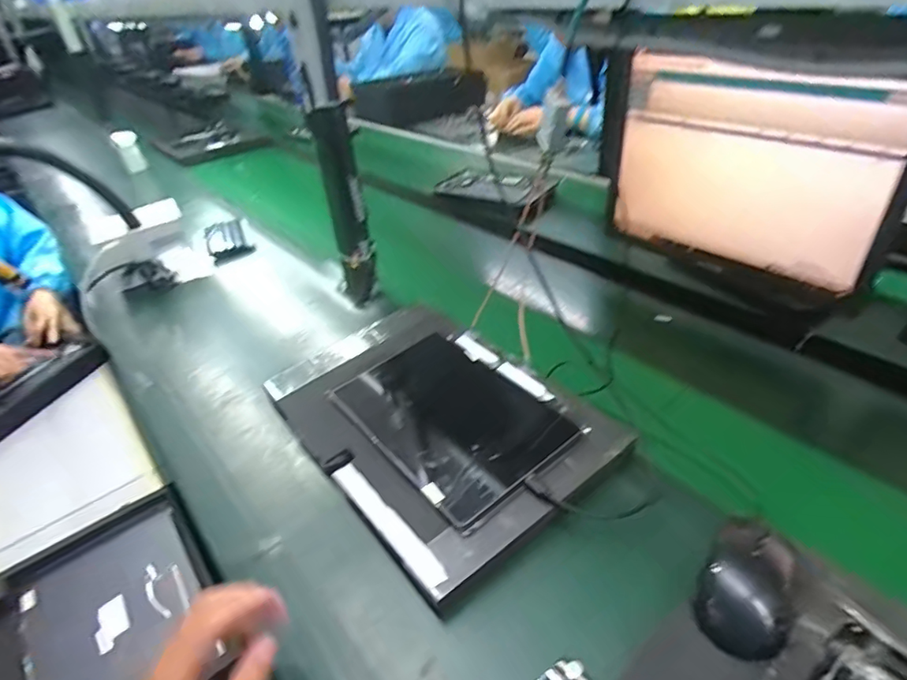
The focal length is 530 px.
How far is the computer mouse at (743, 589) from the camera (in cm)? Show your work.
Edges: (743, 519), (743, 660)
True size ≈ 10.8 cm
Apparent size = 660 - 519 = 141 px
Depth = focal length * true size / apparent size = 530 * 10.8 / 141 = 40.6 cm
